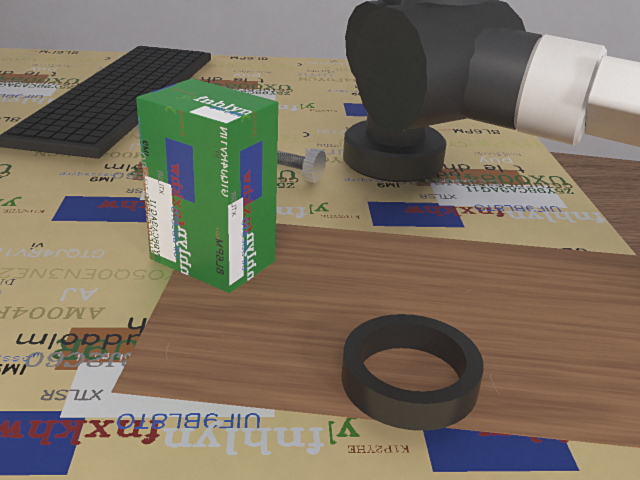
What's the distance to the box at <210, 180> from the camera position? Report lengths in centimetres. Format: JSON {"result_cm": 56.6}
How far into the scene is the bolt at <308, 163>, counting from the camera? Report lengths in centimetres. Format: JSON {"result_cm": 78.7}
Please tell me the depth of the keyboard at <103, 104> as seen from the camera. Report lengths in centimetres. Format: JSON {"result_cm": 95.1}
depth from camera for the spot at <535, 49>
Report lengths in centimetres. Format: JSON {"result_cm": 50.8}
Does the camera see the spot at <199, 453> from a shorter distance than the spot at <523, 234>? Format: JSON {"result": true}
